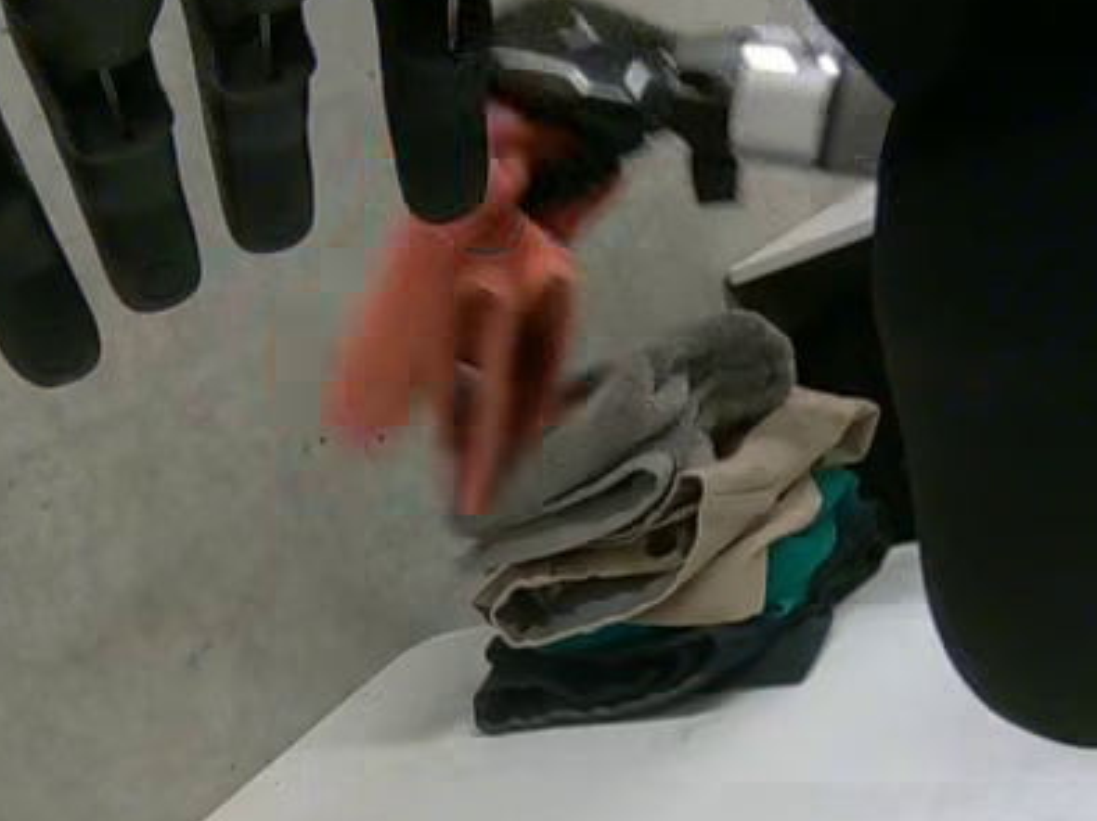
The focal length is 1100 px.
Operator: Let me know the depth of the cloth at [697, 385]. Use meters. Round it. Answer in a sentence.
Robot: From the lens, the cloth at [697, 385] is about 0.64 m away.
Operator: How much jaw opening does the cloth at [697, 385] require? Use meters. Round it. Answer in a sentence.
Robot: The breadth of the cloth at [697, 385] is about 0.07 m.
